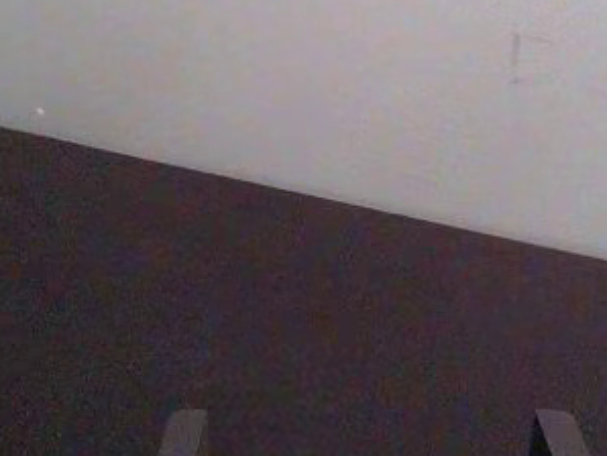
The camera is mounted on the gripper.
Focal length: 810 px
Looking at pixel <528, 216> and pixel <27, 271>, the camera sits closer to pixel <27, 271>.
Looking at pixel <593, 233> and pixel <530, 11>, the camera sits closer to pixel <530, 11>.
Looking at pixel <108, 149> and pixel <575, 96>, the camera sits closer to pixel <575, 96>.
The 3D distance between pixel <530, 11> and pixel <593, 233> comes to 14 centimetres.
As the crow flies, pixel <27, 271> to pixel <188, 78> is 14 centimetres.
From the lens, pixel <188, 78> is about 44 centimetres away.
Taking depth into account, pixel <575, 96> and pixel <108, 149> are 26 centimetres apart.
